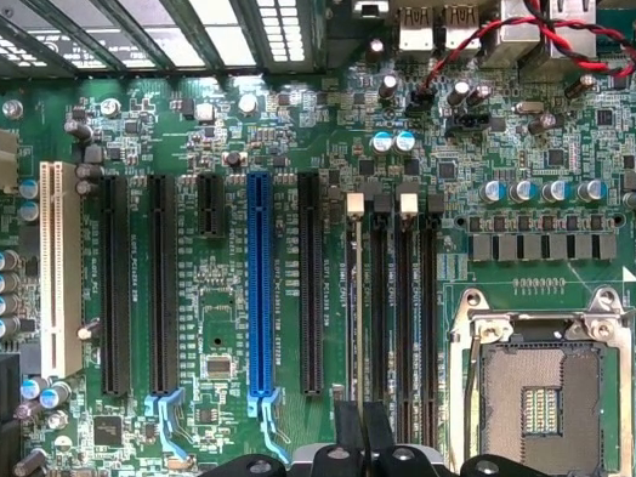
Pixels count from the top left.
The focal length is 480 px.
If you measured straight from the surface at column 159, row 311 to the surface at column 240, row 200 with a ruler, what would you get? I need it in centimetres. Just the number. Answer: 5.7
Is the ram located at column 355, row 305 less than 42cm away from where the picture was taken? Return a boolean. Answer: true
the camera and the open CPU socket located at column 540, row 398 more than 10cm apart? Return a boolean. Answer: true
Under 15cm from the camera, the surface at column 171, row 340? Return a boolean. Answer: false
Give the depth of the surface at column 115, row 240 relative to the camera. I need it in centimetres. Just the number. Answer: 19.8
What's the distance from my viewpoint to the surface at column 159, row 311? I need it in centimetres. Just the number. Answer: 20.0
